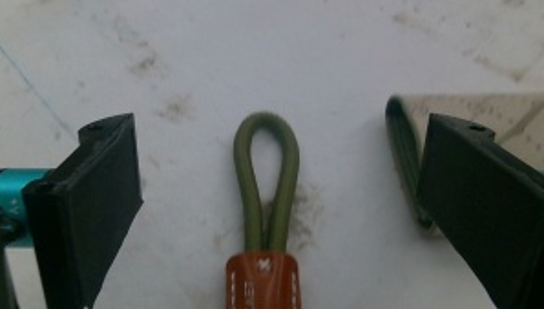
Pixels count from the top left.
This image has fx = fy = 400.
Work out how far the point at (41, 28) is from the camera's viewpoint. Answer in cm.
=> 21.7 cm
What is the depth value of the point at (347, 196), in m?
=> 0.159 m
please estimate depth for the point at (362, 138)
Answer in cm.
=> 17.7 cm
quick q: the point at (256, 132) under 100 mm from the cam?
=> No
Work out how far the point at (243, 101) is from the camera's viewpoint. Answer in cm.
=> 18.8 cm
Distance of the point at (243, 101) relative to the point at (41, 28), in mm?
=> 133 mm
